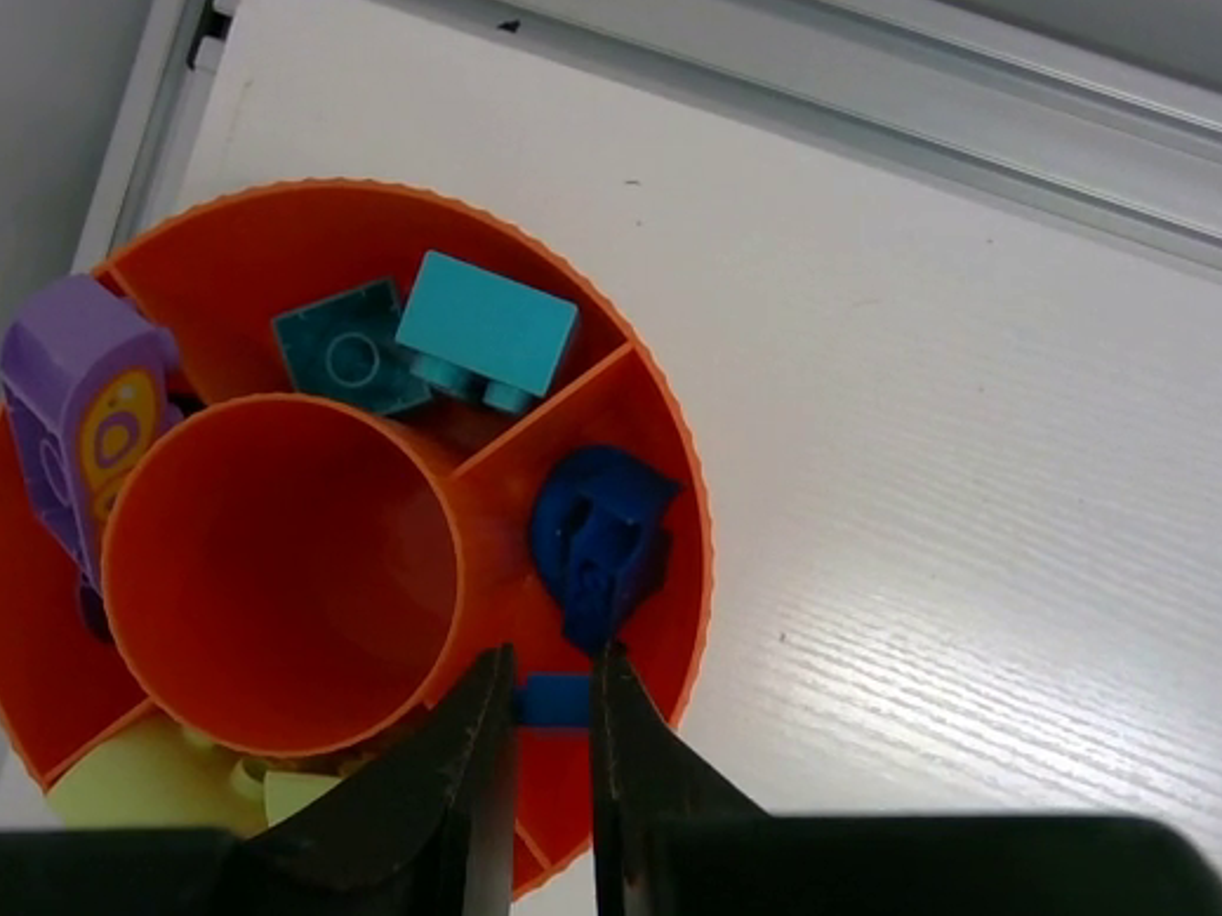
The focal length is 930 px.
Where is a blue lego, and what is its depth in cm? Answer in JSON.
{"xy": [486, 335], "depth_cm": 17.7}
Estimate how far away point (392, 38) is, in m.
0.267
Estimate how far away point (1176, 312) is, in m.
0.263
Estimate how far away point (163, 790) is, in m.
0.184
